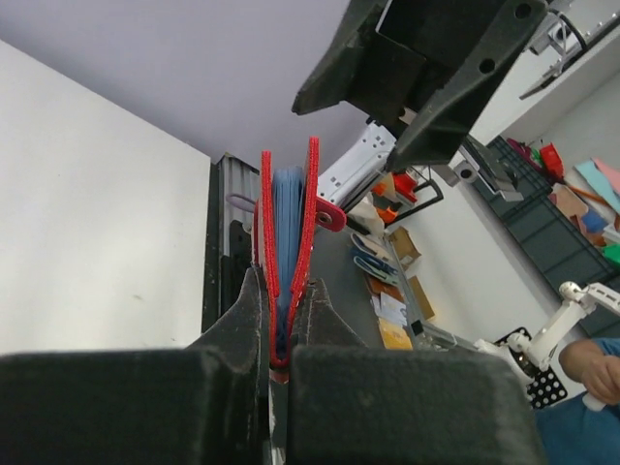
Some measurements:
**Question:** Who's closer to the camera, the surface at [39, 174] or the surface at [64, 302]?
**Answer:** the surface at [64, 302]

**Question:** Tell me if the surface at [8, 172] is beyond 90 cm from the camera. Answer yes or no.
**Answer:** no

**Question:** Which is the closer of the two, the surface at [62, 318] or the surface at [231, 236]?
**Answer:** the surface at [62, 318]

